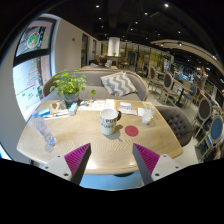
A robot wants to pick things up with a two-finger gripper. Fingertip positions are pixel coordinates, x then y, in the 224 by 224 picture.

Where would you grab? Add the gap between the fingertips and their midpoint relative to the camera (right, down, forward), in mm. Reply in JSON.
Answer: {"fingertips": [[99, 121], [117, 122]], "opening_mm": 90, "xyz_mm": [-18, 53, 433]}

